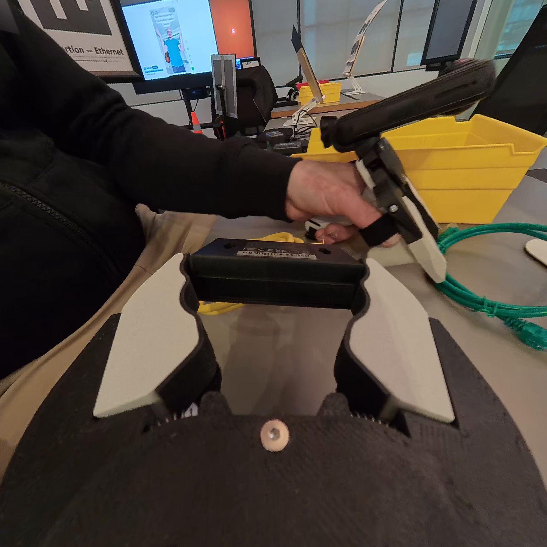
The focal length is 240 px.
The camera's distance to point (x=453, y=246) comes out to 29.5 cm.
Point (x=298, y=271) and point (x=402, y=275) are 20.2 cm apart.
The camera's distance to point (x=192, y=302) comes out to 10.2 cm.
The depth at point (x=298, y=271) is 11.2 cm.
Point (x=447, y=44) has a depth from the camera of 125.8 cm.
Point (x=273, y=181) is at a depth of 26.0 cm.
The camera sees point (x=221, y=365) at a depth of 20.0 cm.
The distance from the camera to point (x=402, y=275) is 26.4 cm.
